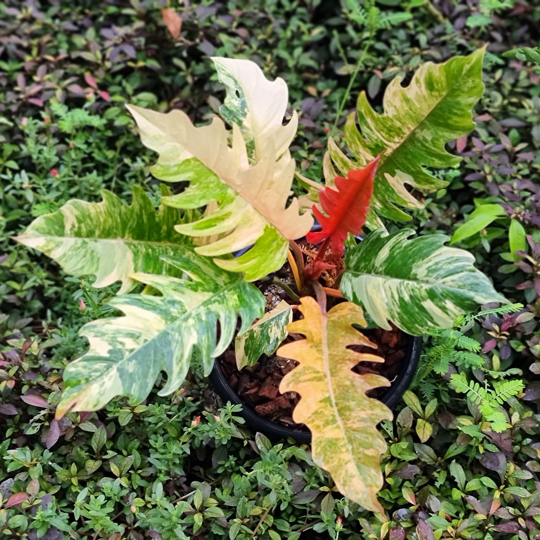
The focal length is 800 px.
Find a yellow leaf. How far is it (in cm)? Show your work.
Position in the image: (337, 399)
Opposite edges: (312, 299), (365, 507)
Span in the image = √((365 − 312)² + (507 − 299)²) = 215 px
Actual span ≈ 17.7 cm
Distance from the camera = focal length × actual span ÷ span in the image = 800 × 17.7 ÷ 215 = 65.9 cm
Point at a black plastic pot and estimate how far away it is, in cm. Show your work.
Position in the image: (306, 435)
Opposite edges: (239, 413), (414, 373)
Span in the image = √((414 − 239)² + (413 − 373)²) = 180 px
Actual span ≈ 17.7 cm
Distance from the camera = focal length × actual span ÷ span in the image = 800 × 17.7 ÷ 180 = 78.7 cm
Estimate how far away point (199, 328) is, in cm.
67.3
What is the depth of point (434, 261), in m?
0.68
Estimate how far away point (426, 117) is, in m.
0.72
